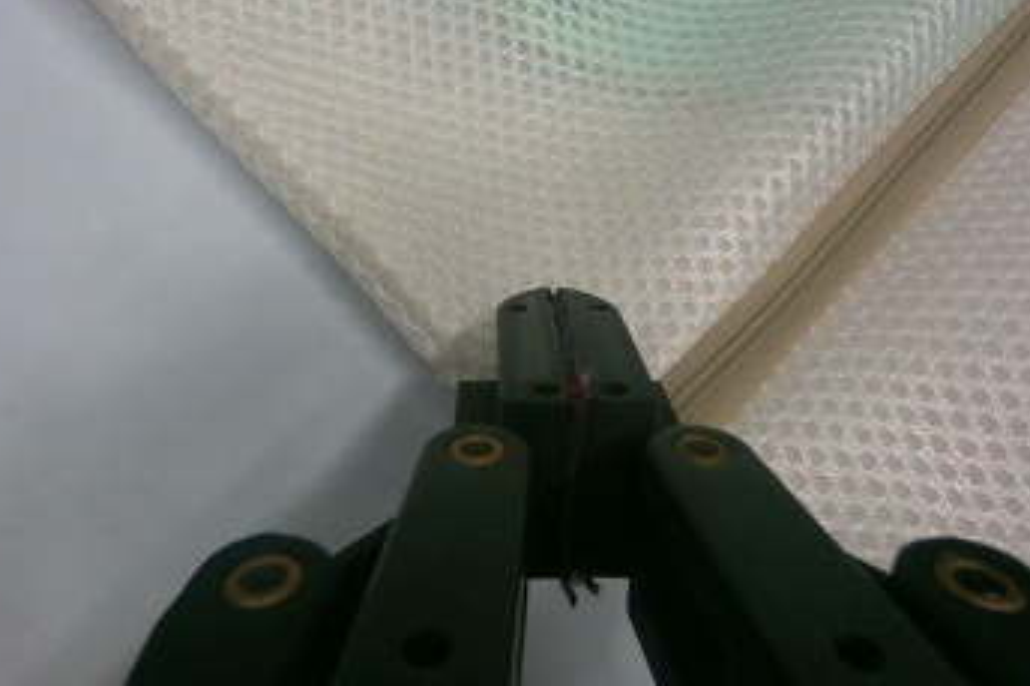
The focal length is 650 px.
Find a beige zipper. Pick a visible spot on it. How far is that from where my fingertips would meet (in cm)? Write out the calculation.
Where the fingertips would meet: pixel (550, 364), depth ~ 11.2 cm
Beige zipper: pixel (723, 369), depth ~ 10.5 cm
Ahead = object depth - fingertip depth = 10.5 - 11.2 = -0.7 cm
Right of the fingertips ~ 2.8 cm
Down from the fingertips ~ 0.1 cm
Total distance = sqrt(ahead**2 + right**2 + down**2) = sqrt((-0.7)**2 + 2.8**2 + 0.1**2) = 2.9 cm
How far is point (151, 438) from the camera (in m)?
0.103
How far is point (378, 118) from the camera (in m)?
0.113
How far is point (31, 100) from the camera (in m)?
0.124
